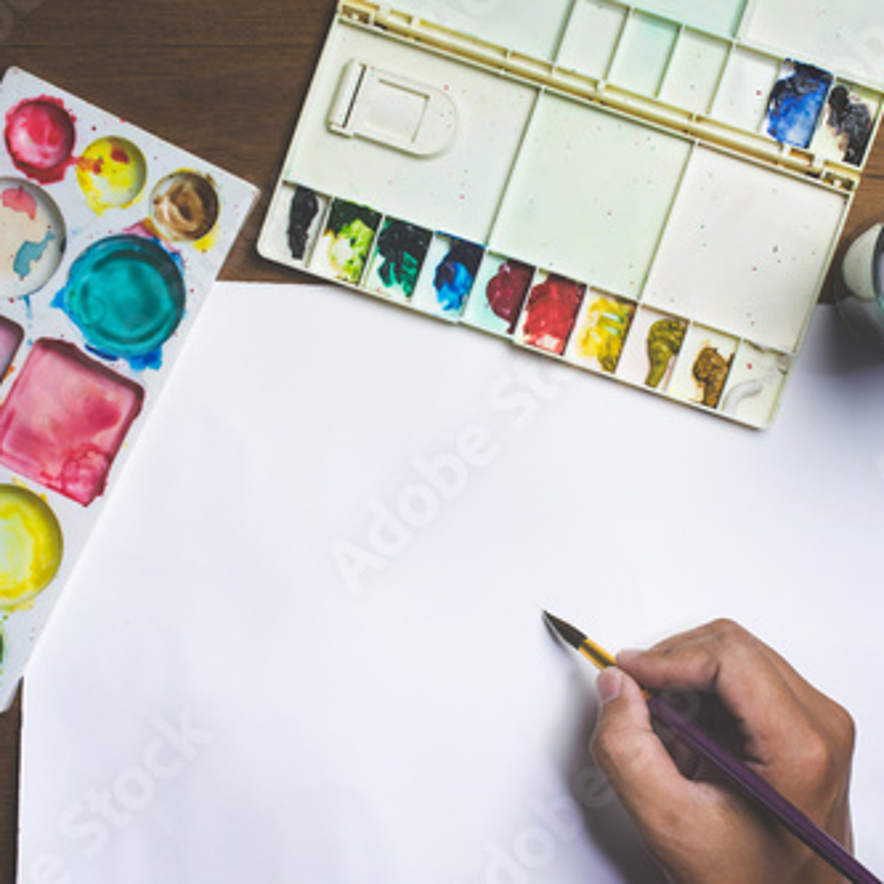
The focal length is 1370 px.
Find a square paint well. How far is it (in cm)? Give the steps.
Pixel: (747, 250)
Edges: (710, 325), (781, 176)
Apparent size = sqrt((781 - 710)^2 + (325 - 176)^2) = 165 px
Actual size: about 7.2 cm
Depth = focal length * actual size / apparent size = 1370 * 7.2 / 165 = 59.8 cm
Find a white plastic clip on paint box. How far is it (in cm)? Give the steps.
Pixel: (394, 110)
Edges: (338, 94), (455, 131)
Apparent size = sqrt((455 - 338)^2 + (131 - 94)^2) = 123 px
Actual size: about 5.3 cm
Depth = focal length * actual size / apparent size = 1370 * 5.3 / 123 = 59.0 cm
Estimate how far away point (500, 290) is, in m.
0.595
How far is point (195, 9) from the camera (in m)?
0.601
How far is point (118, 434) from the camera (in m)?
0.601
